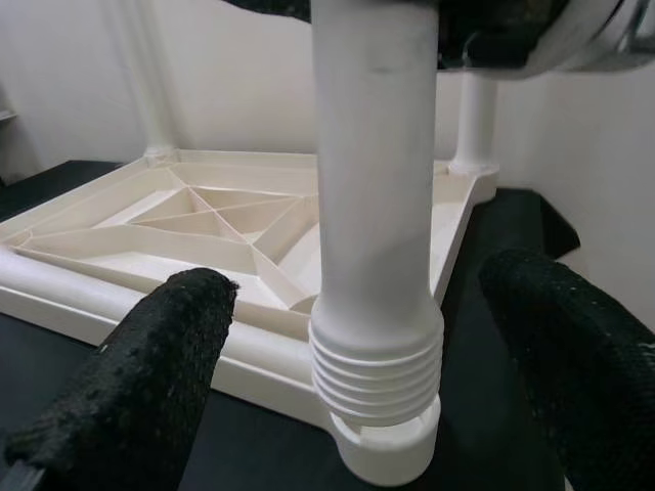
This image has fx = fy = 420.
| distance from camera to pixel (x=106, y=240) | 17in |
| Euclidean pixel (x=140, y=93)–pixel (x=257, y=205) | 13in |
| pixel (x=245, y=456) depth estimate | 9in |
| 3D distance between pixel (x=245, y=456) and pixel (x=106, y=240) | 12in |
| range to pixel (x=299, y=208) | 18in |
